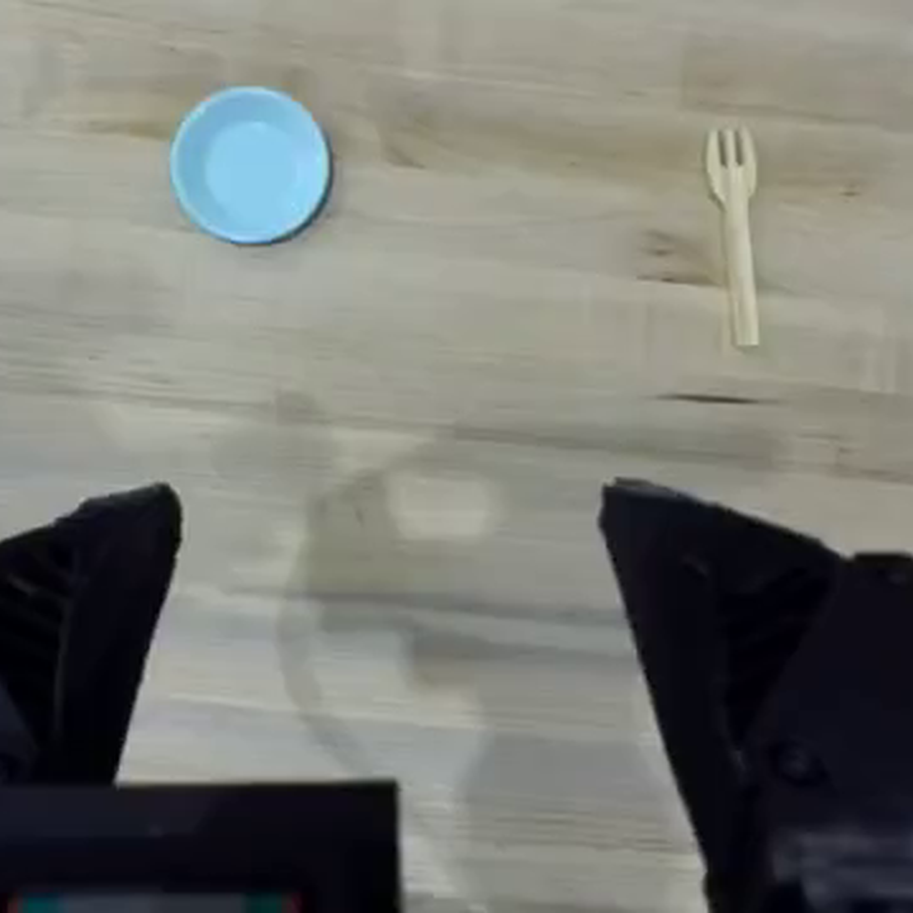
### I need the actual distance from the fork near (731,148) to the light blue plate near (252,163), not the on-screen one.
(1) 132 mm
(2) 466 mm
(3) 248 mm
3

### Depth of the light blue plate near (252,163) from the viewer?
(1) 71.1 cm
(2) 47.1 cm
2

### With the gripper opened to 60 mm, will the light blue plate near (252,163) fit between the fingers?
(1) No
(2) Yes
1

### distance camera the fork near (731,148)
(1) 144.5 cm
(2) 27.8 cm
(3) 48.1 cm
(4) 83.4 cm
3

